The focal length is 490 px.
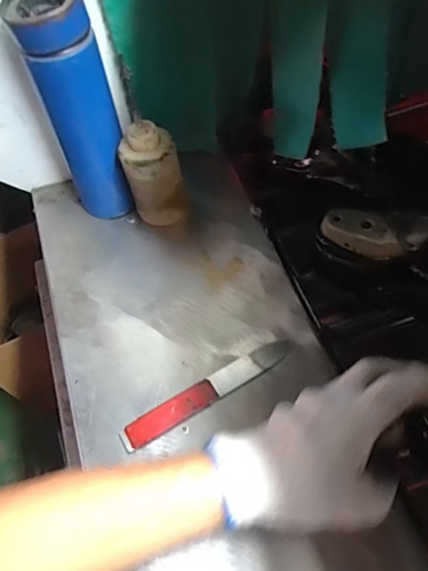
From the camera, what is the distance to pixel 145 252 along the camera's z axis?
526mm

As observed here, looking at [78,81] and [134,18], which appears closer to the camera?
[78,81]

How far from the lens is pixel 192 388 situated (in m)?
0.43

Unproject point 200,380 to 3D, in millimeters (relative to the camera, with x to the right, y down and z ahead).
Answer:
(-12, 84, 430)

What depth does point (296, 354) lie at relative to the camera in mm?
435

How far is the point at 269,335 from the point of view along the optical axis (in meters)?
0.45

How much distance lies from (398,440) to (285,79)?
1.205 ft

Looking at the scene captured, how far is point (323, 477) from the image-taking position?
314 millimetres

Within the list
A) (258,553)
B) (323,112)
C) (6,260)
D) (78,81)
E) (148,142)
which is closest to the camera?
(258,553)

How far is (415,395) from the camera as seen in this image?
34.0 cm

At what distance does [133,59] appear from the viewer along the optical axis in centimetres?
48.3

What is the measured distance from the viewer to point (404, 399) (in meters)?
0.34

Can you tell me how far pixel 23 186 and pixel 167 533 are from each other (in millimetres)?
412

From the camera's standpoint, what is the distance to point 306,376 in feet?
1.39

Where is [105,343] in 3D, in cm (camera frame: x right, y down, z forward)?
(-10.3, 5.5, 46.1)

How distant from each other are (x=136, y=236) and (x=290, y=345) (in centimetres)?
21.3

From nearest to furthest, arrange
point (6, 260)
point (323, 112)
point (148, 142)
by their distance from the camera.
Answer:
point (148, 142) → point (323, 112) → point (6, 260)

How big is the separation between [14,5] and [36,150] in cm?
17.7

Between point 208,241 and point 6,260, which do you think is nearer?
point 208,241

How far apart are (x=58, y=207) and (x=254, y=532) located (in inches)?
15.33

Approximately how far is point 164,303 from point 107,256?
0.301 ft

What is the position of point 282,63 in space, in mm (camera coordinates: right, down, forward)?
(71, -228, 500)

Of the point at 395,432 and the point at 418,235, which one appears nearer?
the point at 395,432
